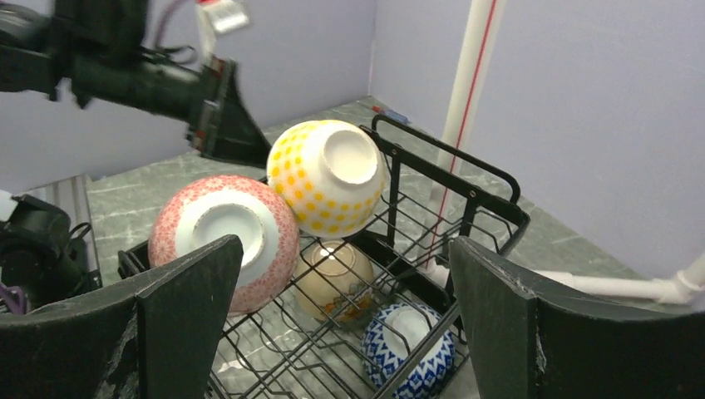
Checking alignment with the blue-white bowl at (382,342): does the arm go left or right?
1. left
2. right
2
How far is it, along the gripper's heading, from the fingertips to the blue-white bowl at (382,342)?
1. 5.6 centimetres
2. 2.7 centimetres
1
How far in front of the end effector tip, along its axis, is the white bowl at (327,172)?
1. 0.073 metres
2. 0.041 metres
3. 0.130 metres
3
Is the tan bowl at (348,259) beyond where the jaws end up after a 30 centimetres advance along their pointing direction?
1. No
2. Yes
1
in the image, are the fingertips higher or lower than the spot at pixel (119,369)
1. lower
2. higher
2
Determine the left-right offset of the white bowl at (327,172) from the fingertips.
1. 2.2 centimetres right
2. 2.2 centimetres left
2
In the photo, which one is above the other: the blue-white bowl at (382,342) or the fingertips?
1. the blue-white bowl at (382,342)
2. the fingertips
2
